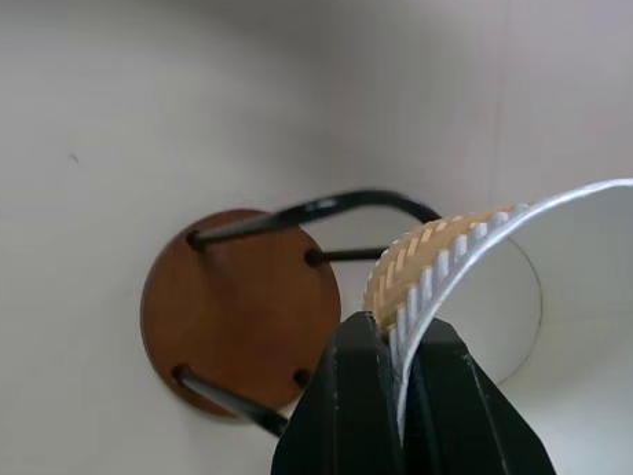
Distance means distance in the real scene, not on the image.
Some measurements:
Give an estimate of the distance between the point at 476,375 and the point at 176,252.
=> approx. 21.6 centimetres
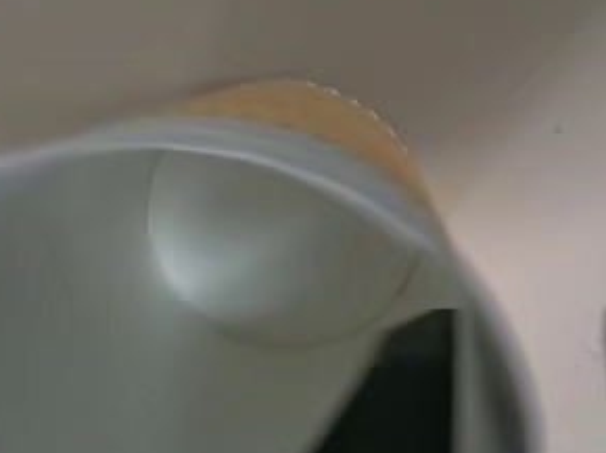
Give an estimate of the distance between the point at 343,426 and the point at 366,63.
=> approx. 11.4 centimetres
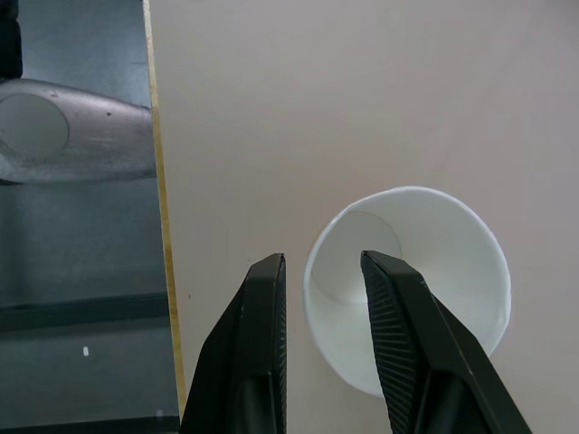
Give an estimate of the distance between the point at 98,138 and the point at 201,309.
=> approx. 20.6 centimetres
